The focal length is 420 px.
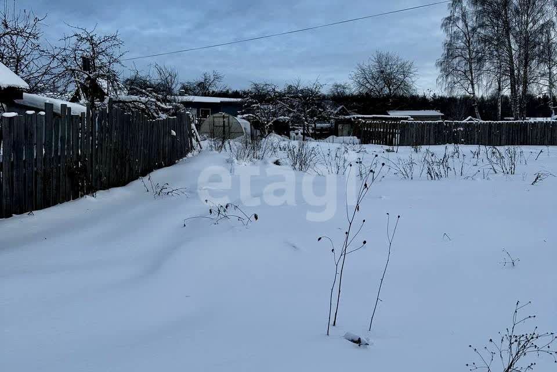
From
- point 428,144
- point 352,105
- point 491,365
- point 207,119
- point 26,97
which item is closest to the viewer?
point 491,365

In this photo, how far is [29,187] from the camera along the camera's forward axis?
4.24m

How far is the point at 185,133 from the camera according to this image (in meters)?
9.29

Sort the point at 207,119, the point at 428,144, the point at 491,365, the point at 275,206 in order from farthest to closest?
the point at 207,119 > the point at 428,144 > the point at 275,206 > the point at 491,365

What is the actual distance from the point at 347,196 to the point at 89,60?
321 inches

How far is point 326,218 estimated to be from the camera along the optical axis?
13.0 ft

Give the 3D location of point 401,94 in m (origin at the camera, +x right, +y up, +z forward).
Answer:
(13.19, 9.78, 44.91)

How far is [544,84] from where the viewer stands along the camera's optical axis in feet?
72.0

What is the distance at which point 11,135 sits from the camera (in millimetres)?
3998

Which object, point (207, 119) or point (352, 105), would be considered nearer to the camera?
point (207, 119)

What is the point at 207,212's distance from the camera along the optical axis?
417cm

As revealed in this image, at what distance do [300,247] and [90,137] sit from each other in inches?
130

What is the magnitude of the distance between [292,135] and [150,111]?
14.7 meters

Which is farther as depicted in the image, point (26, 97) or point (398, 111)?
point (398, 111)

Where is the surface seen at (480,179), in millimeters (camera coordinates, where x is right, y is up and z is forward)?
(2622, 79, 5457)

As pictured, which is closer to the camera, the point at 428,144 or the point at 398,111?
the point at 428,144

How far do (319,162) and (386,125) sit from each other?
1060cm

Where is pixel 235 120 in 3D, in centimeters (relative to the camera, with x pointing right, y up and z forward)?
(-228, 352, 2245)

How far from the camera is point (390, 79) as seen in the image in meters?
45.0

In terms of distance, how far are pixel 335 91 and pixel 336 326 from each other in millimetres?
38750

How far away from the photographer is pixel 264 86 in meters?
25.3

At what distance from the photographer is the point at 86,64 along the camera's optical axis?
1005cm

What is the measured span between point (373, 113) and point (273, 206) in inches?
1335
